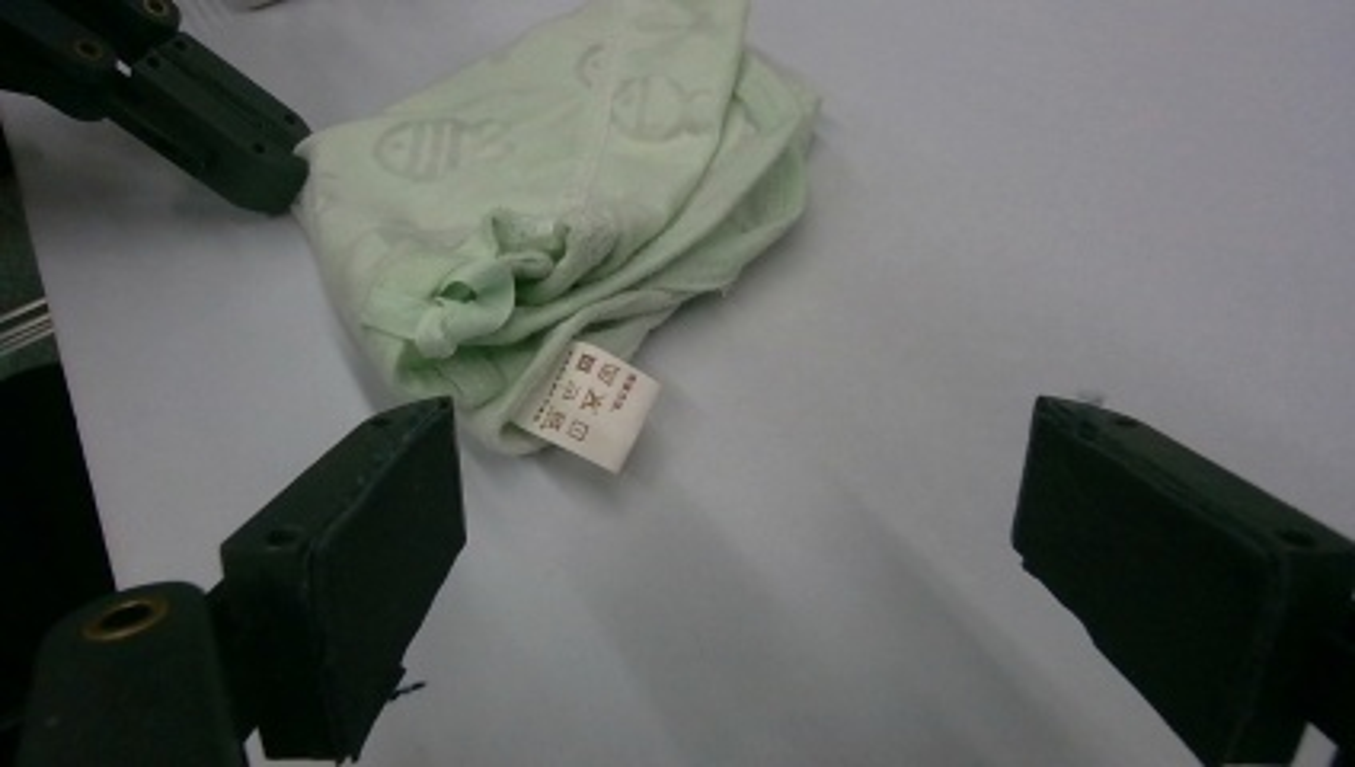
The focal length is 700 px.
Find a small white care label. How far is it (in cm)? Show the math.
Pixel: (586, 413)
Opposite edges: (566, 446), (612, 355)
Size in pixels = √((612 − 566)² + (446 − 355)²) = 102 px
Real size ≈ 2.2 cm
Distance from the camera = focal length × real size / size in pixels = 700 × 2.2 / 102 = 15.1 cm
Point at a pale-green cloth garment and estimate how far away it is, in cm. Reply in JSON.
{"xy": [560, 196], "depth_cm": 16.7}
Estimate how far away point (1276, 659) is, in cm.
6.2
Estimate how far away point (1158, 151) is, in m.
0.186
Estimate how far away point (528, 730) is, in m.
0.115
